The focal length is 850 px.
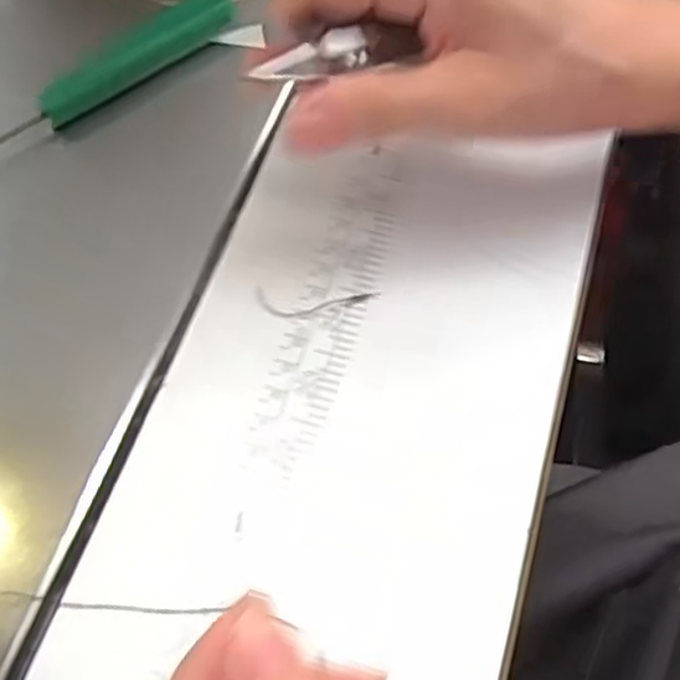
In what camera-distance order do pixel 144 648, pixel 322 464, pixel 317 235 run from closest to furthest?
1. pixel 144 648
2. pixel 322 464
3. pixel 317 235

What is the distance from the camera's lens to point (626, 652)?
0.346m

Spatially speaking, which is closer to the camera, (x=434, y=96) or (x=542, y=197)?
(x=434, y=96)

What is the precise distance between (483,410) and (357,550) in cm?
6.1

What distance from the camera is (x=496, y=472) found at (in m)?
0.257

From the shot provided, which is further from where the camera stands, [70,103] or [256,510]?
[70,103]

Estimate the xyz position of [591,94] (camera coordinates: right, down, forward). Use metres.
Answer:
(0.072, -0.070, 0.250)

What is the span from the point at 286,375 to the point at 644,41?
0.472 feet

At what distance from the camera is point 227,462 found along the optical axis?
25.1 cm

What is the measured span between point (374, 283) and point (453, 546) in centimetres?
9.2

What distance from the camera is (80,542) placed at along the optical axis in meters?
0.245

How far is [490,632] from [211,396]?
10.7 centimetres

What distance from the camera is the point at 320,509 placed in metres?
0.247

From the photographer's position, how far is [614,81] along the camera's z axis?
0.249m

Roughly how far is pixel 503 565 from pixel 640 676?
13.1 cm

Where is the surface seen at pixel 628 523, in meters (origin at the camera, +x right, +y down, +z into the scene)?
(0.132, 0.084, 0.390)

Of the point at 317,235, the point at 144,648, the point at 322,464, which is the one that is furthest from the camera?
the point at 317,235

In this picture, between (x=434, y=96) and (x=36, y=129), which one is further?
(x=36, y=129)

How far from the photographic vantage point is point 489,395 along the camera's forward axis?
0.270 m

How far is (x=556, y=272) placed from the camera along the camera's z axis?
290 millimetres

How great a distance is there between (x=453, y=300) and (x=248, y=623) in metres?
0.148

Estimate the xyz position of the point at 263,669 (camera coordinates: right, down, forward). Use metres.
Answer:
(-0.015, 0.064, 0.163)

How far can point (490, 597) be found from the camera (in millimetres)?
235
